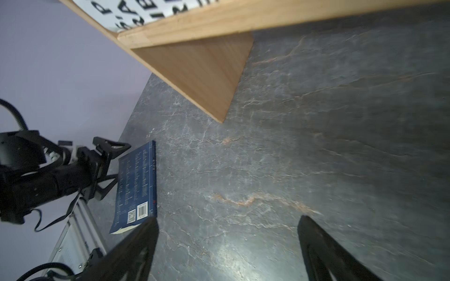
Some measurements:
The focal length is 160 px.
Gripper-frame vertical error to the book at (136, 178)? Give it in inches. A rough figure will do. The gripper should go 7 in down.
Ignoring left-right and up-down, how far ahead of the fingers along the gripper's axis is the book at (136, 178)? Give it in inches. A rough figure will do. Something like 10 in.
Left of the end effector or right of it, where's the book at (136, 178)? Left, that's it.
